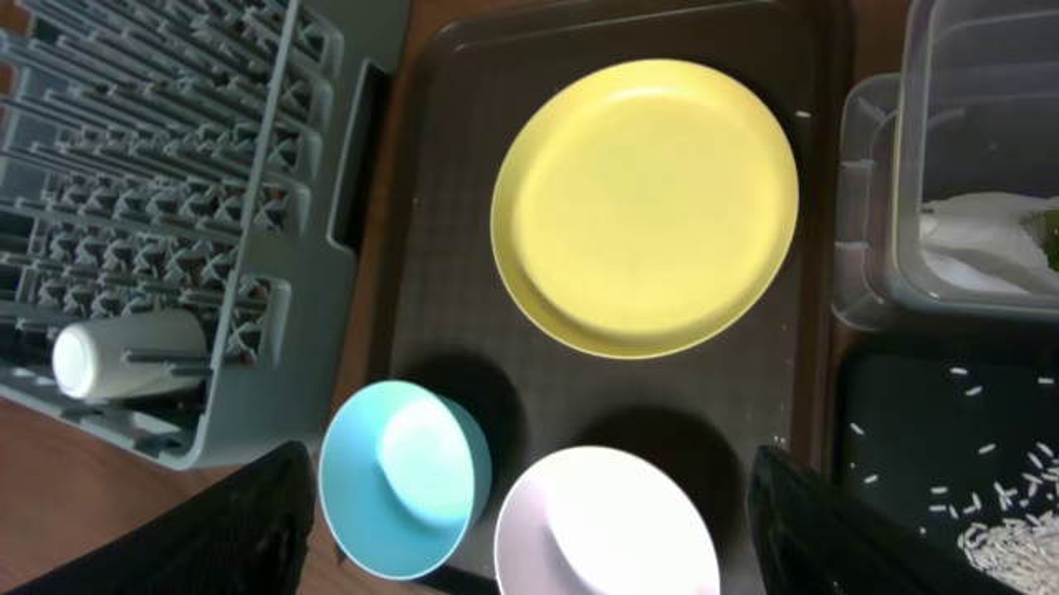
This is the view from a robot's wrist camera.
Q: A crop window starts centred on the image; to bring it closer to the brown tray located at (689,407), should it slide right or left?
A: Right
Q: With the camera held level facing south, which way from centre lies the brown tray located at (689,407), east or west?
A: West
